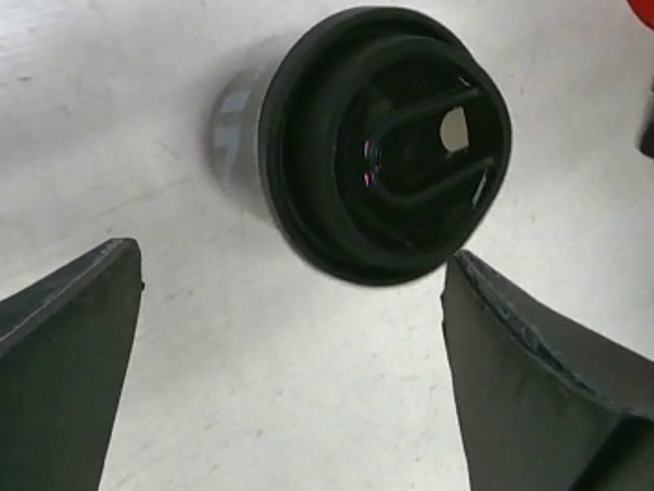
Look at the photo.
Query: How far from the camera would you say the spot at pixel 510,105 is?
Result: 37.2 centimeters
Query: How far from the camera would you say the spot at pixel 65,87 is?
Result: 26.5 centimeters
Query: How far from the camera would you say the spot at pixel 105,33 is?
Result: 26.8 centimeters
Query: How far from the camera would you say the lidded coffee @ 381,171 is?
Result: 21.4 centimeters
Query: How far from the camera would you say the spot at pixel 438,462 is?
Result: 38.8 centimeters
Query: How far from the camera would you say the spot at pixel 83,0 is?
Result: 26.2 centimeters
